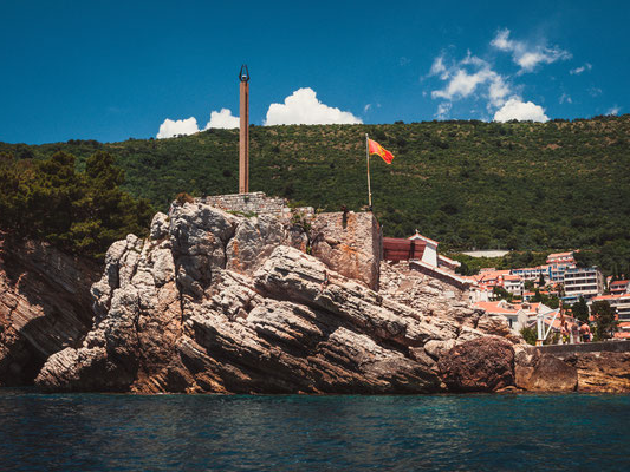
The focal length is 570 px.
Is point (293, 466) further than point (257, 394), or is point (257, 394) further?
point (257, 394)

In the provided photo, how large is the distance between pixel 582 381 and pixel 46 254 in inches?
1086

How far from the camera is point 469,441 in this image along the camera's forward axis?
13.6 metres

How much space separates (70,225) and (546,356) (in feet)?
85.9

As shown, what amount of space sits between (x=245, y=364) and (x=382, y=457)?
41.9 ft

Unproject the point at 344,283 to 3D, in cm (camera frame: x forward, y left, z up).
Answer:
(2420, -125, -202)

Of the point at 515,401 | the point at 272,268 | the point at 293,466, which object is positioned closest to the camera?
the point at 293,466

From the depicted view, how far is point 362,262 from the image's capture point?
1012 inches

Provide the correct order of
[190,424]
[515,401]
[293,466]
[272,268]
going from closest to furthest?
[293,466], [190,424], [515,401], [272,268]

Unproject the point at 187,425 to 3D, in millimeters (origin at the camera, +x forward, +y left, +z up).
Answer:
(16229, 3597, -5347)

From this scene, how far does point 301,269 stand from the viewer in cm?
2392

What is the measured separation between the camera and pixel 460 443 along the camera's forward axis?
13.5 metres

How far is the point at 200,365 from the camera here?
81.1 ft

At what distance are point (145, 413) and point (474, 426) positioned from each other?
410 inches

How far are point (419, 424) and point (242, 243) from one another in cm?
1280

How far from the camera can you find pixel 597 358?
25.2 metres

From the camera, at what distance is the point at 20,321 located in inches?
1218

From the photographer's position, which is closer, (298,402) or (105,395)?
(298,402)

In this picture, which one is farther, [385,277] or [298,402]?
[385,277]

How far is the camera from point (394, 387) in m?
23.3

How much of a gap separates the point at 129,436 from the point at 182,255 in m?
12.4

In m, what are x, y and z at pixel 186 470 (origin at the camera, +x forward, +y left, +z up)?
(11.32, 2.53, -4.61)

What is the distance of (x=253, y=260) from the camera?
2605 cm
